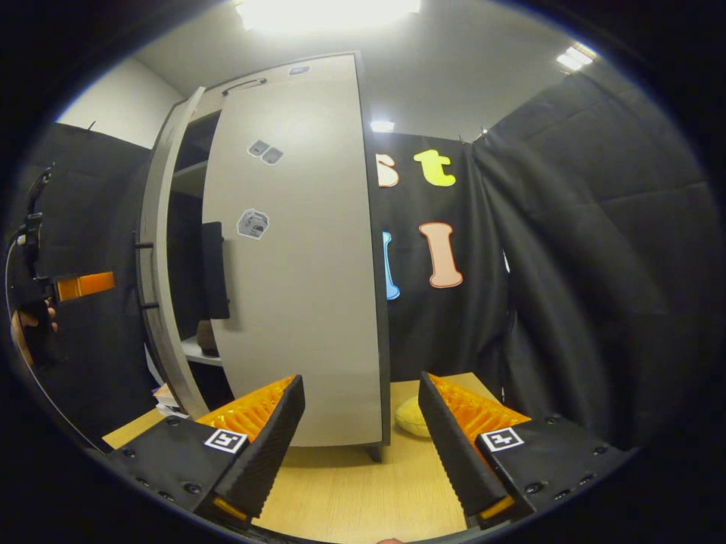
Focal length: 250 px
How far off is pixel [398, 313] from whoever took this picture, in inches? approximately 36.5 in
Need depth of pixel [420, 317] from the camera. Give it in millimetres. approximately 927 mm
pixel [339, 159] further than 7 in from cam yes
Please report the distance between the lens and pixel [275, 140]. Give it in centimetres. approximately 27.7 cm
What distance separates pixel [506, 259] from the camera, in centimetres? approximately 89.3 cm
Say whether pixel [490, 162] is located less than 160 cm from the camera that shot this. yes
